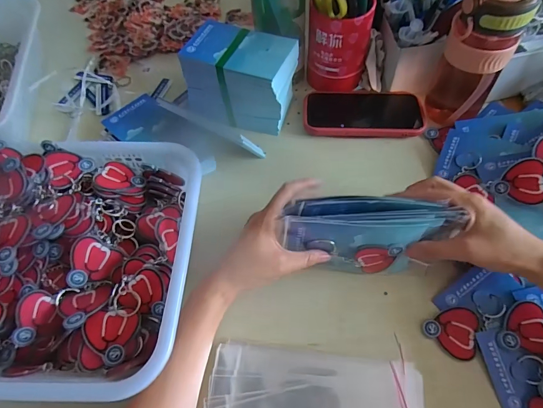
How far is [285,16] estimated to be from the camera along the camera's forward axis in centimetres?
47.5

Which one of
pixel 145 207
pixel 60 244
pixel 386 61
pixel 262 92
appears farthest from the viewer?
pixel 386 61

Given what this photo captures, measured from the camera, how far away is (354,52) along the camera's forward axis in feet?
1.61

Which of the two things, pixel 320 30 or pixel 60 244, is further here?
pixel 320 30

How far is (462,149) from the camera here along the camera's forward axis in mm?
457

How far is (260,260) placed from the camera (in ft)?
1.15

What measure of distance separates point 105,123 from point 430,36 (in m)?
0.46

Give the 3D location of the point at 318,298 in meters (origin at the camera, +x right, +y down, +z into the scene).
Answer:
(0.051, 0.104, 0.384)

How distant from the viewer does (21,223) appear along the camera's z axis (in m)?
0.36

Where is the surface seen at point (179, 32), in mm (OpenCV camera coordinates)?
(-168, -312, 640)

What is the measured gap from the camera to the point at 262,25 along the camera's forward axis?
0.50 metres

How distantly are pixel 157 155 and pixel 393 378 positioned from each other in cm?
35.2

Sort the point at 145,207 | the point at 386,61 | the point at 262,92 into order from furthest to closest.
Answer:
the point at 386,61 > the point at 262,92 > the point at 145,207

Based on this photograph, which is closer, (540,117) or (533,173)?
(533,173)

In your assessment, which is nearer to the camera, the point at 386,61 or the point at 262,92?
the point at 262,92

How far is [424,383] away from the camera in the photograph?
33.9 cm

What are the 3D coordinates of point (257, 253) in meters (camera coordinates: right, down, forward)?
(-0.014, 0.050, 0.349)

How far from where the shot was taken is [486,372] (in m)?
0.34

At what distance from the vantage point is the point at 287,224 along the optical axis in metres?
0.34

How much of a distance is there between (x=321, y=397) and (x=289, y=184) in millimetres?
213

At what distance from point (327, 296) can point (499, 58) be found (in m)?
0.35

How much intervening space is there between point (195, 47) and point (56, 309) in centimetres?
35.1

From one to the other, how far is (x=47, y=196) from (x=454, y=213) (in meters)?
0.43
